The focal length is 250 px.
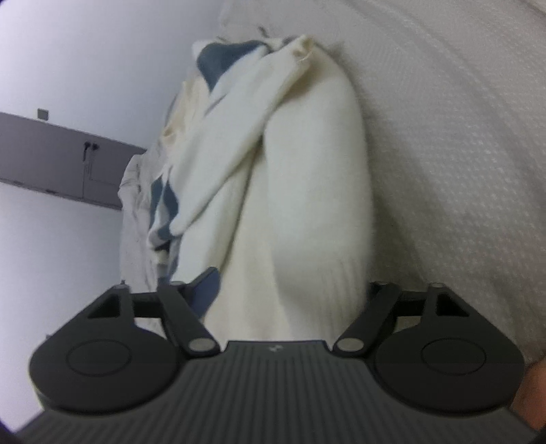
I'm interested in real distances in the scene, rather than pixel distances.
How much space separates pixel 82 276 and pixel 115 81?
1601mm

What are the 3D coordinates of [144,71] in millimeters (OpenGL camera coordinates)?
(-671, 717, -1001)

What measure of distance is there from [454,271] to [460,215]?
0.107ft

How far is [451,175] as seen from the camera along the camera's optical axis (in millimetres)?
125

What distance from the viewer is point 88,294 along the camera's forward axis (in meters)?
1.618

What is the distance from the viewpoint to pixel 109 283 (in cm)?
176.9

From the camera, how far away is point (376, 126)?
0.560ft

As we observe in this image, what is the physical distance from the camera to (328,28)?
8.83 inches

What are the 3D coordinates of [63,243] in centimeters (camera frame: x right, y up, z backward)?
(-186.4, -25.4, -160.9)

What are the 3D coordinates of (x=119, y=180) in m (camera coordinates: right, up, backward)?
(-1.241, 0.265, -1.697)

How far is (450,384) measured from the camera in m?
0.036

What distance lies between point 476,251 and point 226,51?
38.7cm

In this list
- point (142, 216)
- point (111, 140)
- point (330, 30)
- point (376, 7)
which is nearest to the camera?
point (376, 7)

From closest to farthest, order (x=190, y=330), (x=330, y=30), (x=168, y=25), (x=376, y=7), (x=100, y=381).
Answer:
1. (x=100, y=381)
2. (x=190, y=330)
3. (x=376, y=7)
4. (x=330, y=30)
5. (x=168, y=25)

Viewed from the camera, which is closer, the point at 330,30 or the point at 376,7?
the point at 376,7

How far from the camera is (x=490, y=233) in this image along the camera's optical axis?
104 mm

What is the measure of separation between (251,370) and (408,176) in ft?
0.484

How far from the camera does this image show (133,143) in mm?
1424

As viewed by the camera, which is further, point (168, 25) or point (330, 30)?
point (168, 25)

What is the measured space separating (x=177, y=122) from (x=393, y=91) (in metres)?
0.528

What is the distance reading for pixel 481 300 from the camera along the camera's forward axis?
102mm

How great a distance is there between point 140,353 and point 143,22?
1271 mm

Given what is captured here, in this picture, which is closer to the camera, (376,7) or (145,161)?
(376,7)
